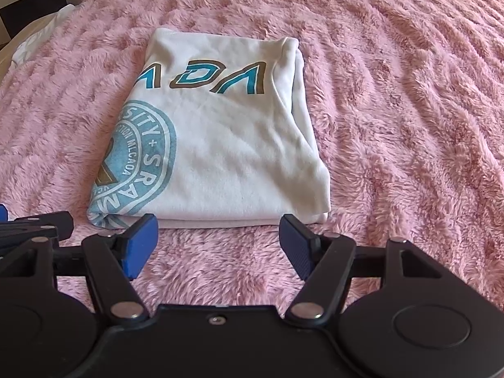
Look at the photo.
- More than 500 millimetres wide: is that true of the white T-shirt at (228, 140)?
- No
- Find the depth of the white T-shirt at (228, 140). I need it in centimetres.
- 30.6 centimetres
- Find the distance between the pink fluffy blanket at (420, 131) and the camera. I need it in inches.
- 12.1 inches
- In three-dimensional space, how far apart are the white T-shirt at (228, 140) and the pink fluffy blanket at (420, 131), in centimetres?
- 23.4 centimetres
